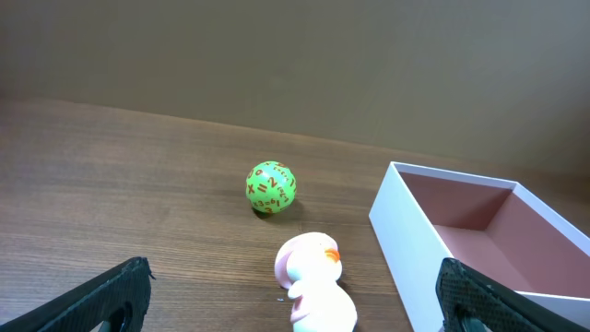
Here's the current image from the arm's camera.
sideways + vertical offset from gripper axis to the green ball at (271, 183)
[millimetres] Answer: 29 mm to the left and 100 mm down.
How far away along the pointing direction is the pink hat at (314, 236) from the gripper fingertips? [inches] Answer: 6.5 in.
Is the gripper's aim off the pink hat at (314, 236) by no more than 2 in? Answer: Nope.
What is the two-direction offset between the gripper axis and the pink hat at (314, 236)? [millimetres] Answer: 19 mm to the right and 120 mm down.
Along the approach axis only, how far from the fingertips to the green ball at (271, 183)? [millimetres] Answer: 237 mm.
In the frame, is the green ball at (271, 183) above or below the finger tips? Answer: Above.
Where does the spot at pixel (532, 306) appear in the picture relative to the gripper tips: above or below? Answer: Below.
